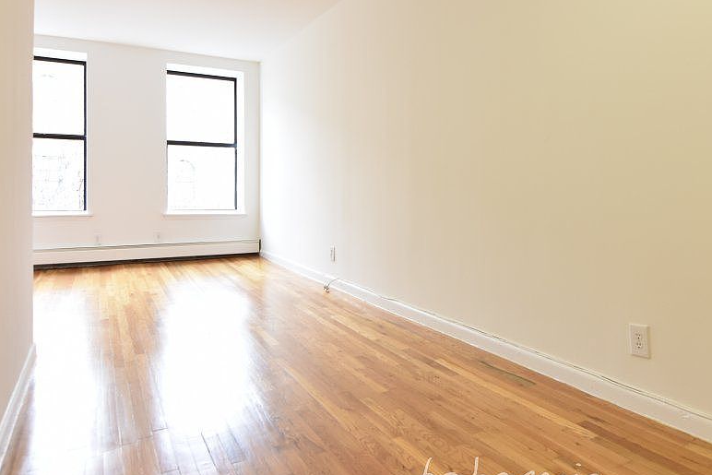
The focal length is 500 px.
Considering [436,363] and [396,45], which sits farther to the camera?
[396,45]

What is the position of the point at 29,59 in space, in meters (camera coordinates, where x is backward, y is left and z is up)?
(-2.57, 1.59, 0.88)

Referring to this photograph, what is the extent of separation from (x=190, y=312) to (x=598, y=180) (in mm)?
3028

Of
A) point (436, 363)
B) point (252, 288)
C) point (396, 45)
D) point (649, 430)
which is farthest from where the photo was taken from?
point (252, 288)

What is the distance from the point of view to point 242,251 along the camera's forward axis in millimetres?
7092

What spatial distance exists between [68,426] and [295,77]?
4.29 meters

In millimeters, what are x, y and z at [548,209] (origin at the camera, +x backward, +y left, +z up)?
(-2380, -956, 140)

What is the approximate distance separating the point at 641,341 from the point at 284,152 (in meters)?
4.68

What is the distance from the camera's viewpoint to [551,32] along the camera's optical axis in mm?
2309

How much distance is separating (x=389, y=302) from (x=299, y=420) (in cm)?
180

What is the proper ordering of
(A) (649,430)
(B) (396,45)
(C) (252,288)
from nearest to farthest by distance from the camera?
(A) (649,430), (B) (396,45), (C) (252,288)

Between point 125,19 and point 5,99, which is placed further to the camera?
point 125,19

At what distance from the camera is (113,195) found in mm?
6372

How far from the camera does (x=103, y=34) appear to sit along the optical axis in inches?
229

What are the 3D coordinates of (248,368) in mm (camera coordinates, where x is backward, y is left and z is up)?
(-2668, 532, -659)

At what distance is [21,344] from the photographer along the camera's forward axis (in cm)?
250

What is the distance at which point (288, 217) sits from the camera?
5.94 meters

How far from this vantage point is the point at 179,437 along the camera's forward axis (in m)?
1.96

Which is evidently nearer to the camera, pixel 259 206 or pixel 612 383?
pixel 612 383

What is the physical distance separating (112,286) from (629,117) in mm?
4715

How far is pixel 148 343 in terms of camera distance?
10.4ft

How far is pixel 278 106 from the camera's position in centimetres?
614

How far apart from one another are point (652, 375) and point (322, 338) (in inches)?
73.2
